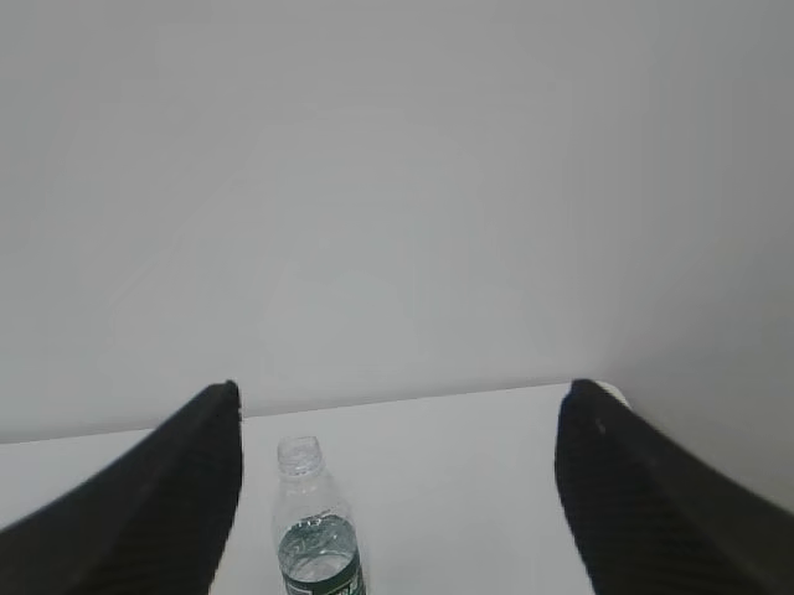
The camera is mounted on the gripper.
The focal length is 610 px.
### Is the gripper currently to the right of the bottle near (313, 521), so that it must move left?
yes

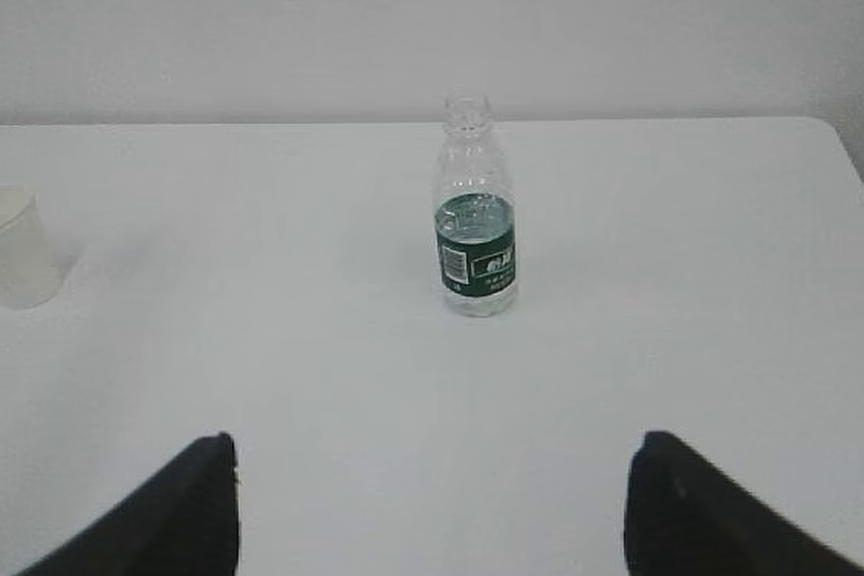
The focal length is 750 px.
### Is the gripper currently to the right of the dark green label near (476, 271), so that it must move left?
no

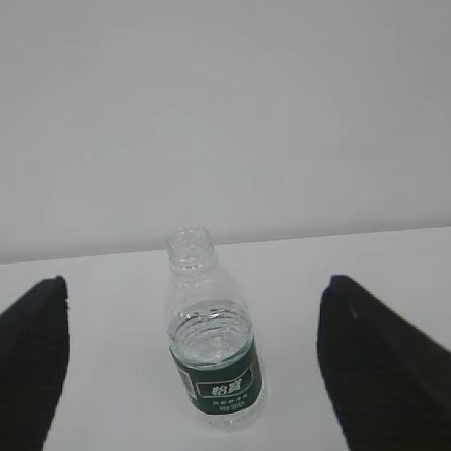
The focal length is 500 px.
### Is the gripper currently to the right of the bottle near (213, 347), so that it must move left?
no

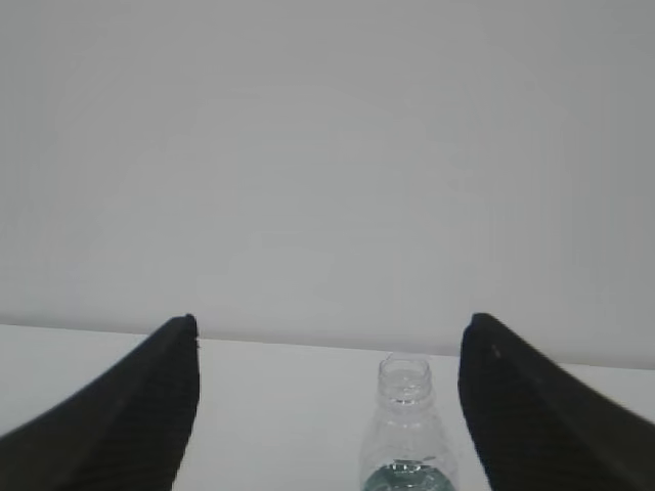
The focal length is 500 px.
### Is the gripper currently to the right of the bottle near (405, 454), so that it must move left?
no

